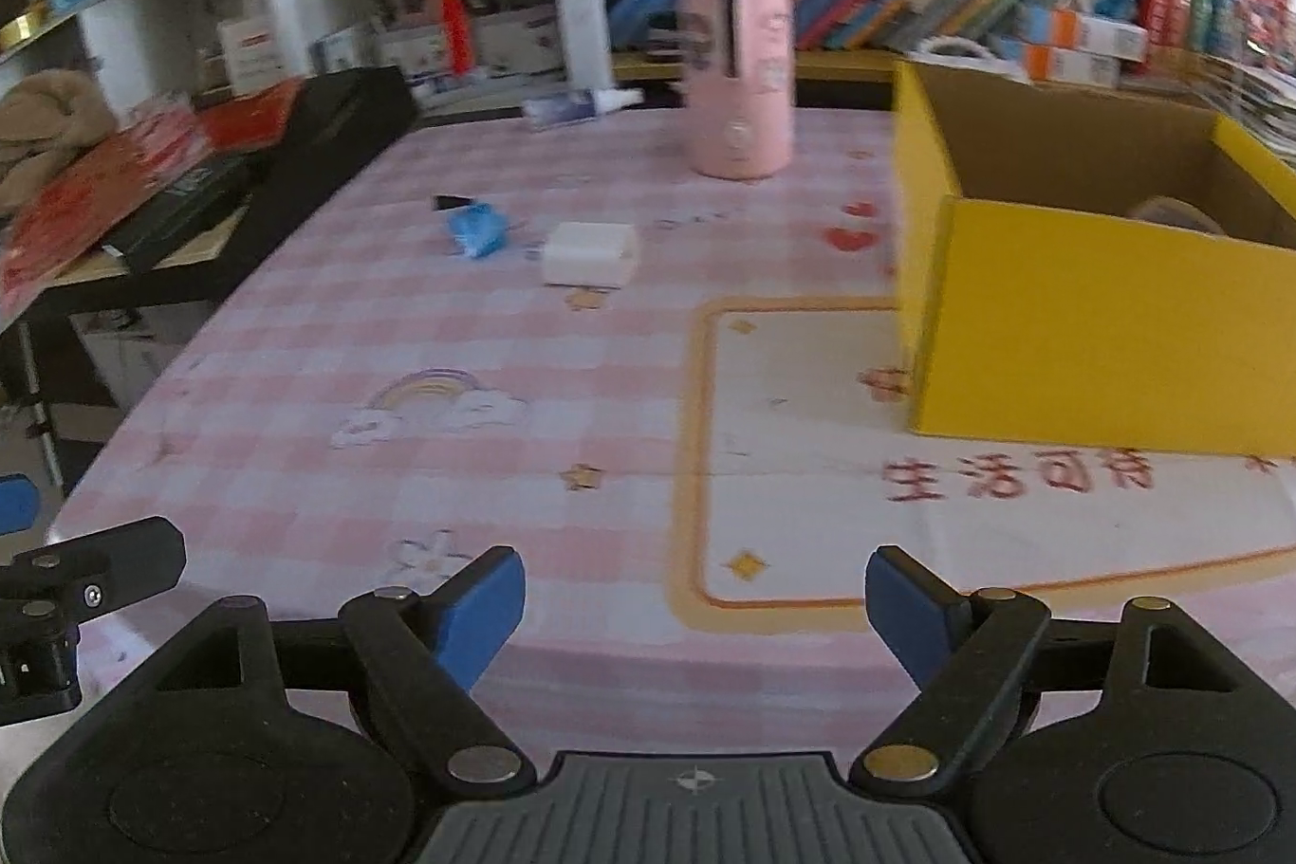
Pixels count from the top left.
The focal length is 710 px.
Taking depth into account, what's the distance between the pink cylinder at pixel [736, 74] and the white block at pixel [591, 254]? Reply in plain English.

Just about 18.7 cm.

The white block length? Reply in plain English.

My estimate is 6.0 cm.

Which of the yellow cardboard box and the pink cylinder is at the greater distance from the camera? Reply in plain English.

I think the pink cylinder.

